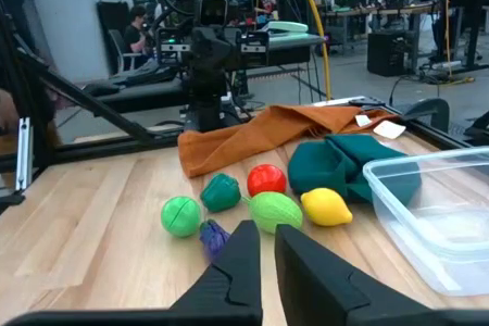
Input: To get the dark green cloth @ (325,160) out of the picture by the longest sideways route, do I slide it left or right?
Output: left
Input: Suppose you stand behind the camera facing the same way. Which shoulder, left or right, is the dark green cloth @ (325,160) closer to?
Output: right
